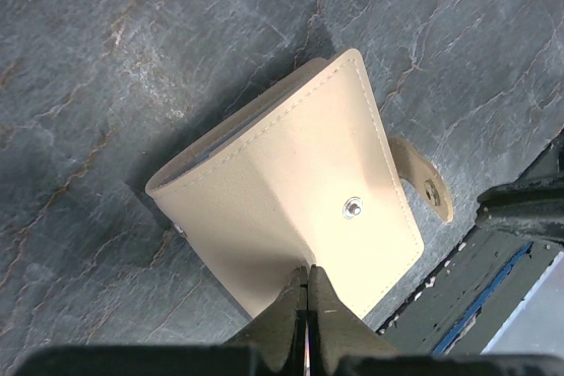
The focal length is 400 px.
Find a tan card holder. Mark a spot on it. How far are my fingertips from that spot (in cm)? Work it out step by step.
Where the fingertips would meet: pixel (307, 278), depth ≈ 14.9 cm
Tan card holder: pixel (292, 186), depth ≈ 12.9 cm
Forward = object depth - fingertip depth = 12.9 - 14.9 = -2.0 cm
Right of the fingertips ≈ -0.5 cm
Down from the fingertips ≈ -3.2 cm
Distance = sqrt(forward^2 + right^2 + down^2) = sqrt((-2.0)^2 + (-0.5)^2 + (-3.2)^2) = 3.8 cm
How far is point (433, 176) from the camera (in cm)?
14.2
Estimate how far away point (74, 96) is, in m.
0.102
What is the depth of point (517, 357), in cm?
3.4
